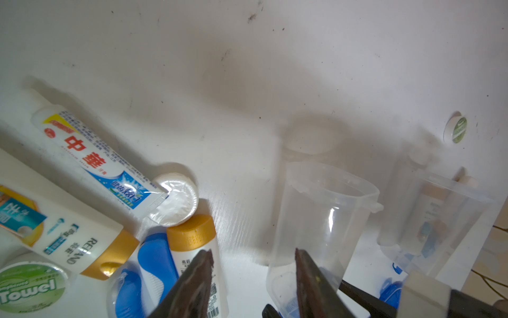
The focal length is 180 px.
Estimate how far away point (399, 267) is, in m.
0.33
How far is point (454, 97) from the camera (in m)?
0.29
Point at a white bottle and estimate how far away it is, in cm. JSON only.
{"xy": [71, 234], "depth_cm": 12.6}
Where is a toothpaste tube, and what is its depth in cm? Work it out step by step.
Pixel: (117, 176)
Edges: (87, 171), (108, 146)
Apparent size = √((108 − 87)² + (171 − 146)²) = 33 px
Actual size ≈ 2.2 cm
Depth = focal length × actual size ÷ apparent size = 180 × 2.2 ÷ 33 = 12.0 cm
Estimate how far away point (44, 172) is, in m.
0.13
